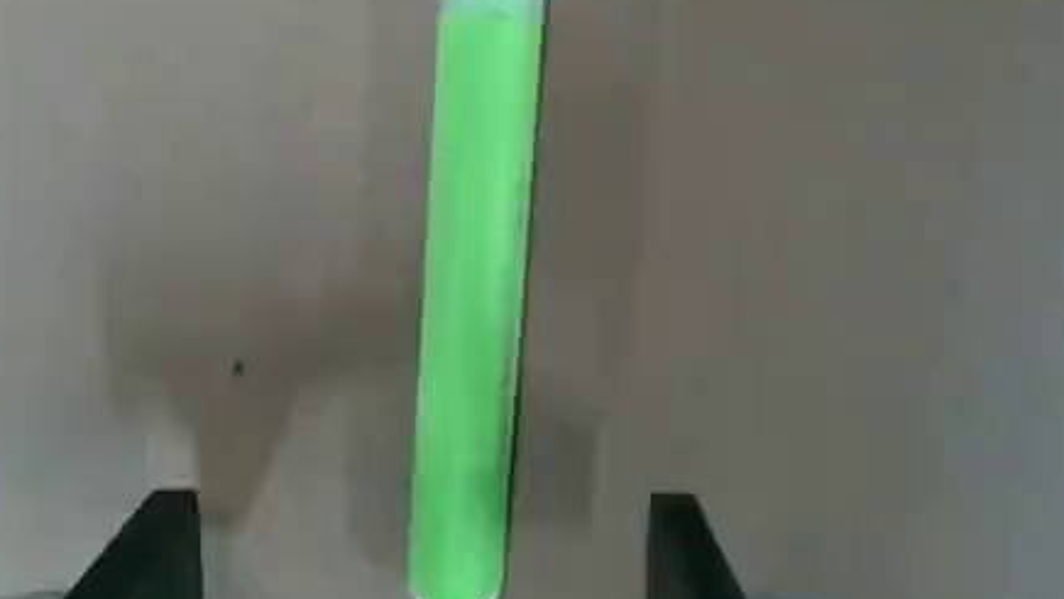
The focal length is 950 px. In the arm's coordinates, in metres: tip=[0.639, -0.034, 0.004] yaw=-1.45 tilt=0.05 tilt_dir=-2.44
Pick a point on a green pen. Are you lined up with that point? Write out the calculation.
Green pen: pixel (478, 187)
Going straight down, the gripper lands at: (428, 521)
Error right in the image ~ 0.009 m
Error up in the image ~ 0.056 m
Image right, in the arm's axes = (cos(yaw), sin(yaw)) = (cos(-1.45), sin(-1.45)) = (0.121, -0.993)
Image up, in the arm's axes = (-sin(yaw), cos(yaw)) = (0.993, 0.121)
Move = error right * image right + error up * image up = 0.009 * (0.121, -0.993) + 0.056 * (0.993, 0.121) = (0.057, -0.002) m
Goal = tip + move = (0.639, -0.034) + (0.057, -0.002) = (0.696, -0.036) m
Distance to move = sqrt(0.057**2 + (-0.002)**2) = 0.057 m
Lined up (within 0.02 m)? 0.057 >= 0.02, so no
